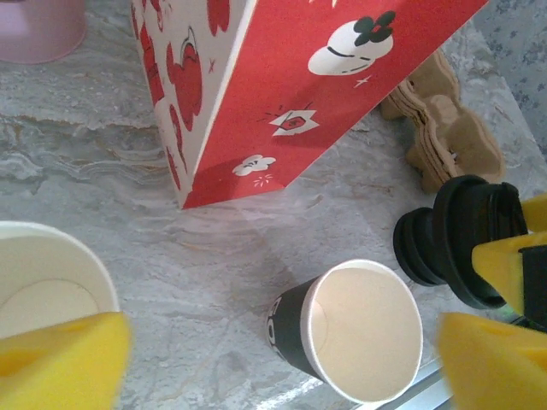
[request] Estimate how far from the lens the surface at 50,39 is. A rough figure will do. Write numbers in words.
[reply] Twenty-seven centimetres
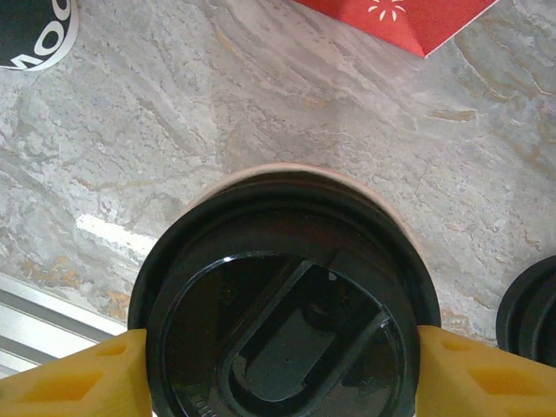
[request] Estimate how far from the lens the surface at 220,341 is. A rough figure will do. Write numbers in words.
[reply] Nine centimetres
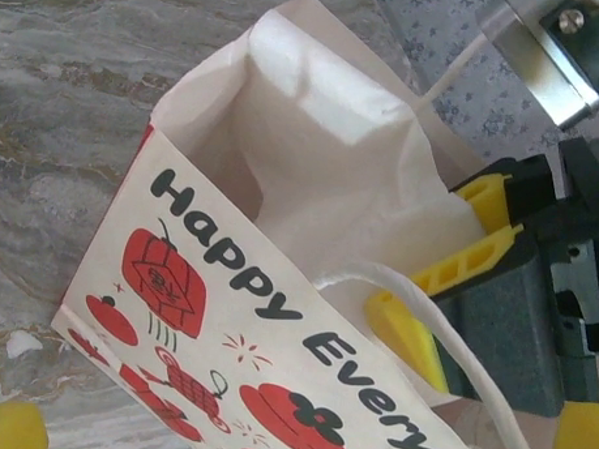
[request] Estimate how far from the lens the surface at 18,29 is. A rough figure will do. Write numbers in words.
[reply] Forty-four centimetres
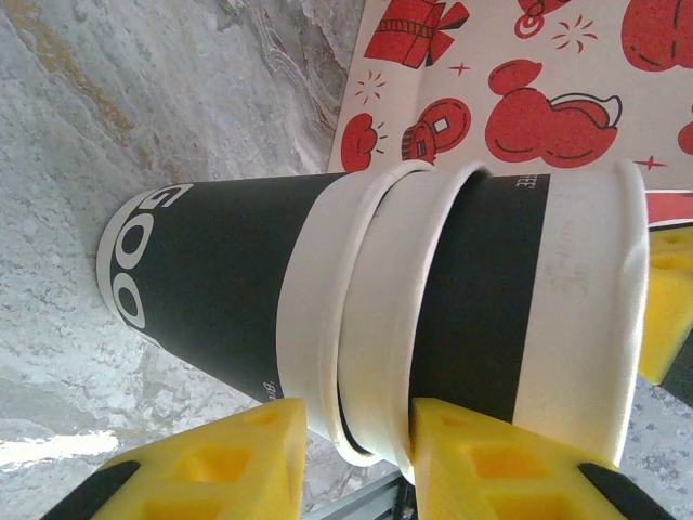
[request] Estimate how far from the lens the surface at 81,411 is. A rough figure will do. Write numbers in words.
[reply] Sixteen centimetres
